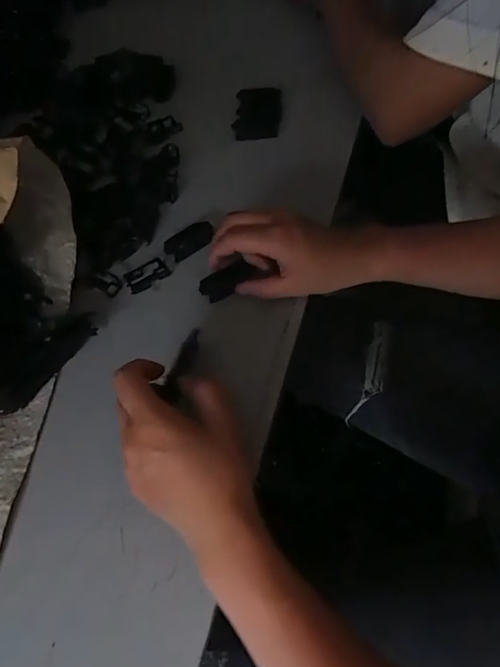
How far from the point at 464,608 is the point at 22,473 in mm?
369

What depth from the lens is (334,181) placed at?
18.86 inches

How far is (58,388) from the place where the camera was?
1.235ft

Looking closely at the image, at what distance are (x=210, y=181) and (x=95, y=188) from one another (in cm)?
11.8

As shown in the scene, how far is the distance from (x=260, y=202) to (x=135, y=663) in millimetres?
400

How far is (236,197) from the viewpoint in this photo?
48.0 cm

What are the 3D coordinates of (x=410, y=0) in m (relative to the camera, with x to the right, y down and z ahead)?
(0.271, -0.562, 0.781)

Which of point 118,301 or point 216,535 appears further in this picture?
point 118,301

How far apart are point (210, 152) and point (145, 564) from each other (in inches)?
15.82

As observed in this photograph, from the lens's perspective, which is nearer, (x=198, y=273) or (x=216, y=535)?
(x=216, y=535)

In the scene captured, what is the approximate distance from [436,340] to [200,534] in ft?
1.061

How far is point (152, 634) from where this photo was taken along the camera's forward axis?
29.6cm

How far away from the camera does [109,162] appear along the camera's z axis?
0.500 metres

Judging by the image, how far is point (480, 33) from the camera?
14.81 inches

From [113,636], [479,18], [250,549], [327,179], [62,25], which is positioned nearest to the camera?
[250,549]

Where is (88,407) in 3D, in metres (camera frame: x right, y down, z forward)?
(-0.129, 0.059, 0.370)

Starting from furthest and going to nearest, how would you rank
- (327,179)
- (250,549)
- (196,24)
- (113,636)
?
(196,24) > (327,179) > (113,636) > (250,549)

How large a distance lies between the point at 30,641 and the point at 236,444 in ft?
0.601

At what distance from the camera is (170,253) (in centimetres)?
43.4

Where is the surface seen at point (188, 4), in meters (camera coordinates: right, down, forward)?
(-0.096, -0.510, 0.717)

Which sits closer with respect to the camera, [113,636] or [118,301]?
[113,636]

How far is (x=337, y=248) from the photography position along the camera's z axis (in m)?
0.373

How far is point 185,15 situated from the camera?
732 millimetres
